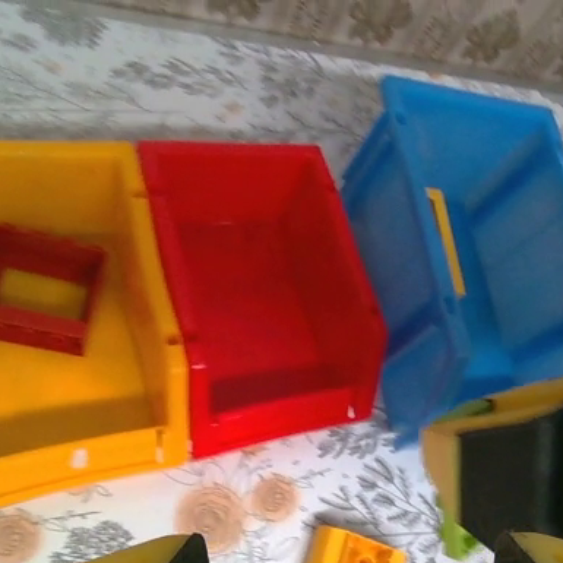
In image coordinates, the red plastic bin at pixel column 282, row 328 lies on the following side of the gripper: left.
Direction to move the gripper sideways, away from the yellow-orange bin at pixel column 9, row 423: right.
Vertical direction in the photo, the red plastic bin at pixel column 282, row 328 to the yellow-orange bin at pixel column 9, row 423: down.
